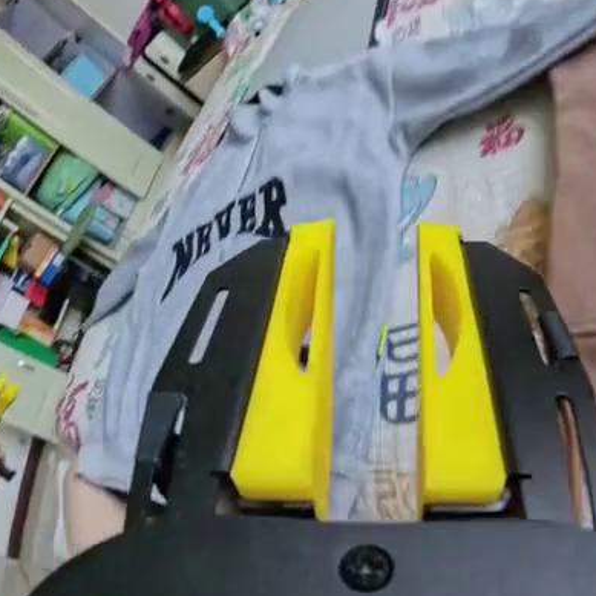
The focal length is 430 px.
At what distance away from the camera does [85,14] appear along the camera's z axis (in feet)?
8.191

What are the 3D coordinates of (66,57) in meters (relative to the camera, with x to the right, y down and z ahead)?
(-1.826, -1.707, 2.747)

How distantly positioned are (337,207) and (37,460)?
320.0cm

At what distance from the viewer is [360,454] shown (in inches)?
13.22

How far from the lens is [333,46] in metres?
0.808

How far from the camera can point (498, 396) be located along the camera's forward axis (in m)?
0.070

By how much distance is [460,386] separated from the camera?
7.3 cm

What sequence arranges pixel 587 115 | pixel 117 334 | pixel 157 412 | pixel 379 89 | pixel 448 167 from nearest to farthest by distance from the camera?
pixel 157 412 → pixel 587 115 → pixel 448 167 → pixel 379 89 → pixel 117 334

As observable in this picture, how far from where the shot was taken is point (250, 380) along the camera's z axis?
81 mm

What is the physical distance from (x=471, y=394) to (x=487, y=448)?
0.011 meters

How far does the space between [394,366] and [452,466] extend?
0.997 feet

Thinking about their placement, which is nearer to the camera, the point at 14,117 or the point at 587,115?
the point at 587,115

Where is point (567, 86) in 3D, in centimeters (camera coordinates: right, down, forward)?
(22.9, -18.0, 29.4)

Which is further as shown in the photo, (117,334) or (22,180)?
(22,180)

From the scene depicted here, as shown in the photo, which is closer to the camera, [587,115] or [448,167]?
[587,115]

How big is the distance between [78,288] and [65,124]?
1.075 m

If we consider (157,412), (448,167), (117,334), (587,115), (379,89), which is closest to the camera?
(157,412)

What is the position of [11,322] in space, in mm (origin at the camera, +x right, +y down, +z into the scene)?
(-1863, 207, 2543)

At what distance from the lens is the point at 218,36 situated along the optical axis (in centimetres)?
204.1

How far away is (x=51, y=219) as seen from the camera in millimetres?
2526

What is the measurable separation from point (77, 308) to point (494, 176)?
3198 mm

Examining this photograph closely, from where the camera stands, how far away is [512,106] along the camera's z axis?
0.388 meters

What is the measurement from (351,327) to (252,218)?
0.955 ft
